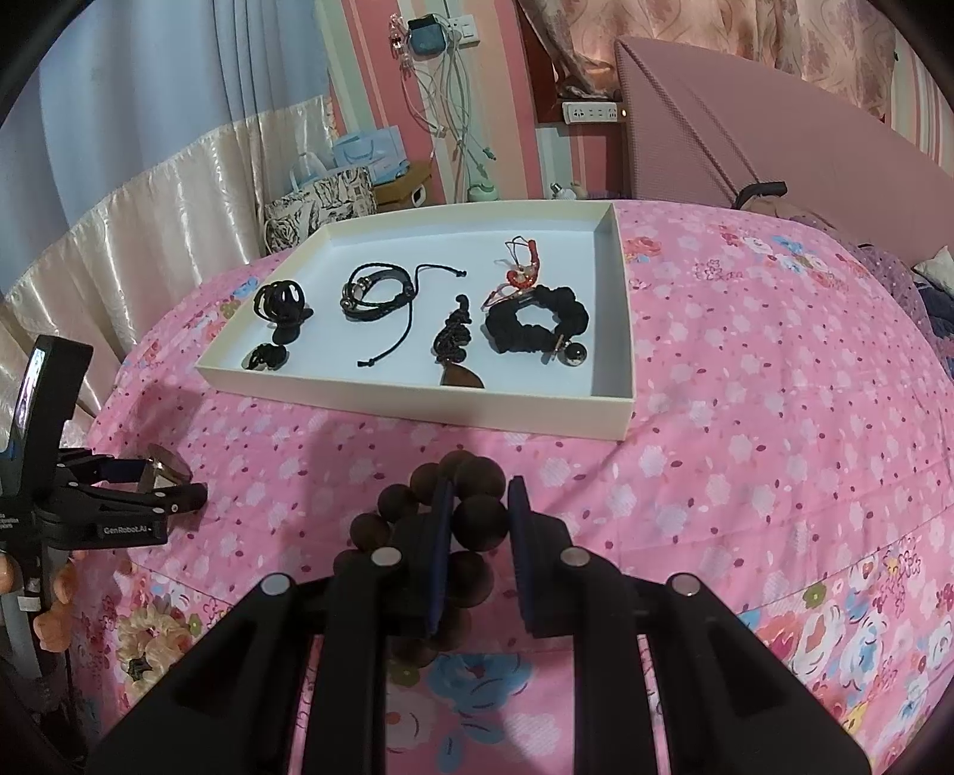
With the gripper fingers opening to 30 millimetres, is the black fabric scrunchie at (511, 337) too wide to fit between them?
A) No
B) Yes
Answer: B) Yes
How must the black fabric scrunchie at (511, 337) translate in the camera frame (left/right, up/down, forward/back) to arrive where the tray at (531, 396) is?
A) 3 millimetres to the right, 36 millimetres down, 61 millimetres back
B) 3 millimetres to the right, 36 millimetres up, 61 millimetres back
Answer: A) 3 millimetres to the right, 36 millimetres down, 61 millimetres back
